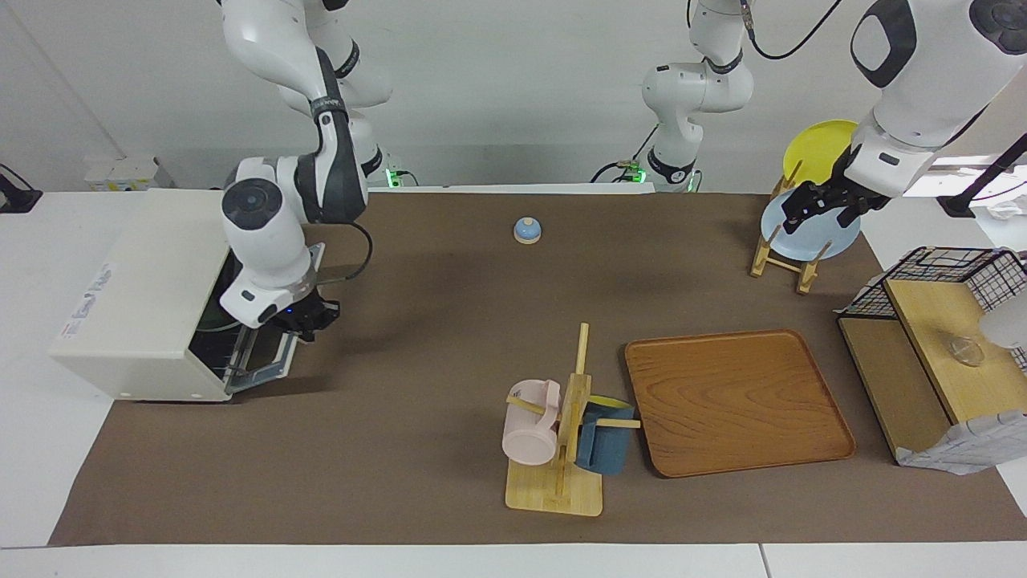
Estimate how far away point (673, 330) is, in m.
1.02
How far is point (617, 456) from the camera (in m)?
0.69
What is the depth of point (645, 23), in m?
1.53
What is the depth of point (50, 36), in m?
1.48
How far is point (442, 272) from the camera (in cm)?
109.9
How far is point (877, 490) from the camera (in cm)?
84.4
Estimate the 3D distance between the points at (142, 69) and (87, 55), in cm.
14.3
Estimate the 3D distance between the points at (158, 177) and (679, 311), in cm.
194.5
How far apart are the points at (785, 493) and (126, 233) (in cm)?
122.7
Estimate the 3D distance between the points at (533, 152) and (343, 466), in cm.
142.0
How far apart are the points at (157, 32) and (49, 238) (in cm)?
75.4
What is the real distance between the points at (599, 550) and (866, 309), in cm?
73.2
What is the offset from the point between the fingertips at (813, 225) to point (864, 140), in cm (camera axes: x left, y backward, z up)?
5.1, 18.4, 8.0
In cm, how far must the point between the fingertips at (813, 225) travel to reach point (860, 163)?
21.0
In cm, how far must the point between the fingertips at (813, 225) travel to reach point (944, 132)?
24.0
